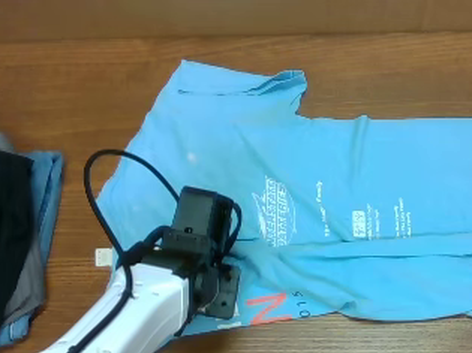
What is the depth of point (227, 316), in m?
0.818
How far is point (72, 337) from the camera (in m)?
0.505
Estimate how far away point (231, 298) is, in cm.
82.0
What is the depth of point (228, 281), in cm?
82.1
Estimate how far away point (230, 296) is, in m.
0.820
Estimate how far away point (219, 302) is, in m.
0.818
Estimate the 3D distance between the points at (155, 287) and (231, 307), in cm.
23.8
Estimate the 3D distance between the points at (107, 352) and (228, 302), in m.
0.328
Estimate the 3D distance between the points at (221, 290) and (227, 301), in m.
0.014
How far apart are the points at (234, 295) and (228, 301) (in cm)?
1.0
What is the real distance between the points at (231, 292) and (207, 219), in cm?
14.6
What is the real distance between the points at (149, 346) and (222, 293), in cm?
25.5
